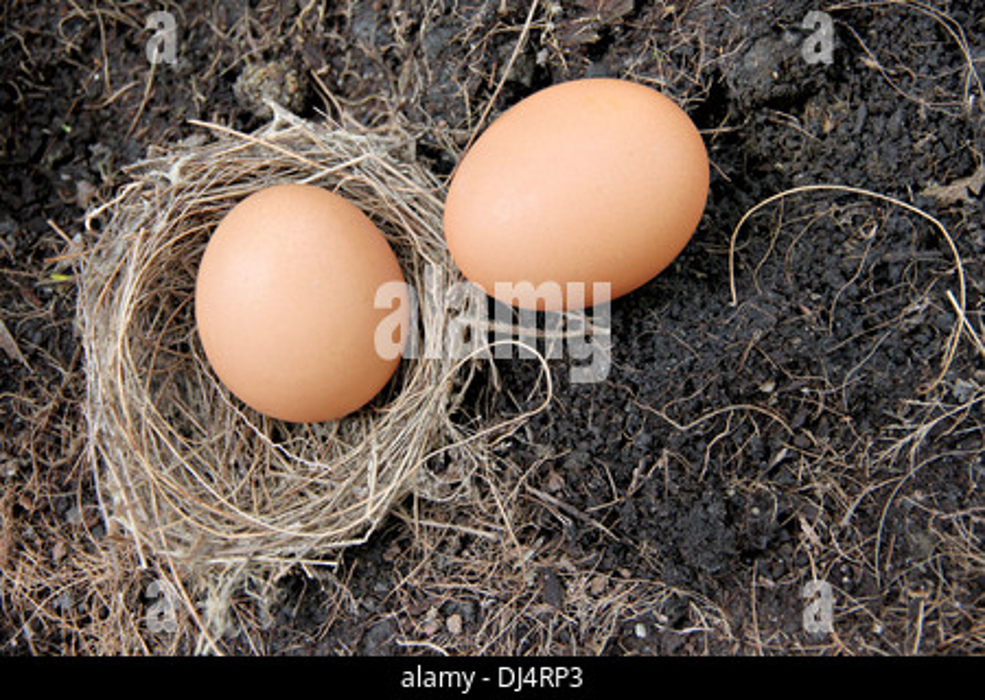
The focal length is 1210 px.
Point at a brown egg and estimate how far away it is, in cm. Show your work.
Pixel: (576, 193)
Edge pixels: (452, 254), (699, 134)
Apparent size = sqrt((699 - 452)^2 + (254 - 134)^2) = 275 px
Actual size: about 5.5 cm
Distance from the camera = focal length * actual size / apparent size = 1210 * 5.5 / 275 = 24.2 cm
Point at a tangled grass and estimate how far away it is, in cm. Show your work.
Pixel: (193, 418)
Edge pixels: (224, 585), (285, 112)
Apparent size = sqrt((285 - 224)^2 + (585 - 112)^2) = 477 px
Actual size: about 10.8 cm
Distance from the camera = focal length * actual size / apparent size = 1210 * 10.8 / 477 = 27.4 cm
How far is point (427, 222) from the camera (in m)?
0.275
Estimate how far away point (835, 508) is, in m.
0.252
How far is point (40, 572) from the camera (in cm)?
27.7
